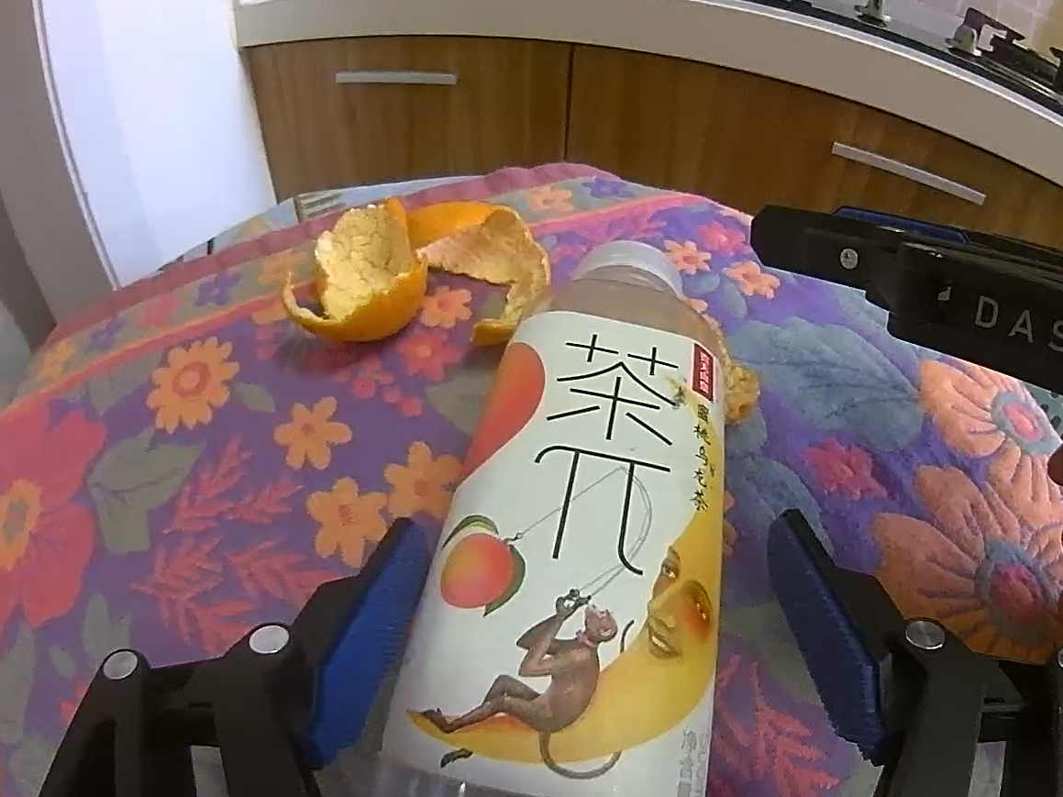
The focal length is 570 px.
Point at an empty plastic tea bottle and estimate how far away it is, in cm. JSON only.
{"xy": [585, 543], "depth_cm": 10.0}
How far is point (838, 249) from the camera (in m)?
0.133
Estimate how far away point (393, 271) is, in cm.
21.7
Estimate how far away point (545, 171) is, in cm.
32.7
